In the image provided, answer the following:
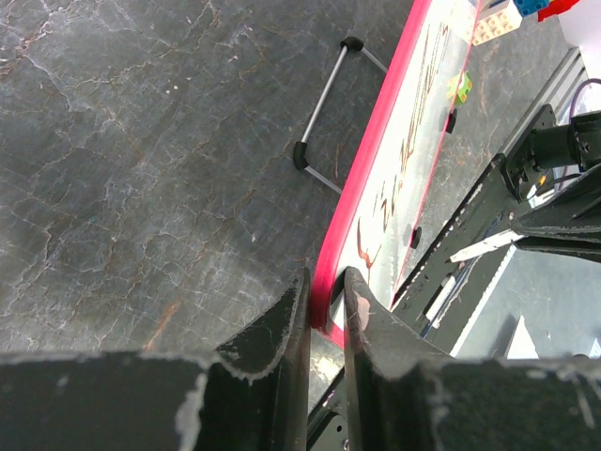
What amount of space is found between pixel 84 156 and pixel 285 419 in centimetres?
27.0

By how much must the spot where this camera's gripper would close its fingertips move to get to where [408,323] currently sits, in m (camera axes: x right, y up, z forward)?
(0.113, -0.093, 0.305)

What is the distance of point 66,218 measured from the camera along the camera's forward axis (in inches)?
10.82

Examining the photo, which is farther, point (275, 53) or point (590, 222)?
point (275, 53)

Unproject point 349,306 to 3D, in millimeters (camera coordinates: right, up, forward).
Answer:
(13, -21, 106)

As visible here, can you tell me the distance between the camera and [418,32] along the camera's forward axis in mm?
147

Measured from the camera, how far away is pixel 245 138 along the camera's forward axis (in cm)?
34.7

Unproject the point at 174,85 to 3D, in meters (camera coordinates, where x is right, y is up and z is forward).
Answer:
(-0.095, 0.106, 0.315)

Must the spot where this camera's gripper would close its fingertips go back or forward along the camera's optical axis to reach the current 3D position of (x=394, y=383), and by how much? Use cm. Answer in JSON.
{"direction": "back", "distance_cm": 10.9}

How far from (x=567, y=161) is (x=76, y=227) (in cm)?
62.1

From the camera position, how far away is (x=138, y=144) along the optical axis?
30.0 cm

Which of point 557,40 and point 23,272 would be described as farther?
point 557,40

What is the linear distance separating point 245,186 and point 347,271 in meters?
0.22

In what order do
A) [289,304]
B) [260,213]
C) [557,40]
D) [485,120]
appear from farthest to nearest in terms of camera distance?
1. [557,40]
2. [485,120]
3. [260,213]
4. [289,304]

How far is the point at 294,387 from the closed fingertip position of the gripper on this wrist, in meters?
0.07

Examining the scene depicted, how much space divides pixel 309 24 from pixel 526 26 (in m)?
0.46

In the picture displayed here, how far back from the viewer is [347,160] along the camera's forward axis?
40.8 centimetres

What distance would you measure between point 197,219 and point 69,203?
8.6 cm

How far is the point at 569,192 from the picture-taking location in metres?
0.27

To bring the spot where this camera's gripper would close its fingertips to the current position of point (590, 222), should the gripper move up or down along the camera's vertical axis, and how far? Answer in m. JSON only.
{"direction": "up", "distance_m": 0.021}

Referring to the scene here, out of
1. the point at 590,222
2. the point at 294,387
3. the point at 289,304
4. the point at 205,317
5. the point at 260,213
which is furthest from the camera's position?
the point at 260,213

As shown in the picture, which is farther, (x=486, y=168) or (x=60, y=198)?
(x=486, y=168)

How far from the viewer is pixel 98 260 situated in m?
0.28

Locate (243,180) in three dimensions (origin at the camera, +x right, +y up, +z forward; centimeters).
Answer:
(-4.7, 3.7, 34.5)

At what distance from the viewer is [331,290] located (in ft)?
0.41

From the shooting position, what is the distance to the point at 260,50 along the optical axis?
35.6 cm

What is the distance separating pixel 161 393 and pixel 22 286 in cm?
27.9
